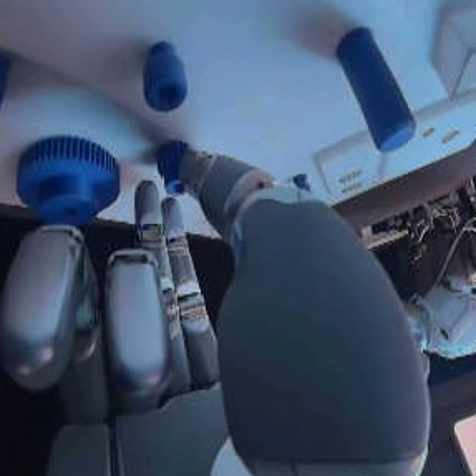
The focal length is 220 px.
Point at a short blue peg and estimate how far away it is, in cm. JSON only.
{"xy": [165, 77], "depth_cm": 5.4}
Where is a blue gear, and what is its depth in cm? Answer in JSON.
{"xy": [63, 176], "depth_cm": 9.4}
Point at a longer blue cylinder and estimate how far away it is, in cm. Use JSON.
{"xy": [375, 85], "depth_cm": 6.0}
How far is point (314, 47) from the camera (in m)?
0.067
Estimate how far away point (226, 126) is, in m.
0.111
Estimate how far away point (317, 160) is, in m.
0.169
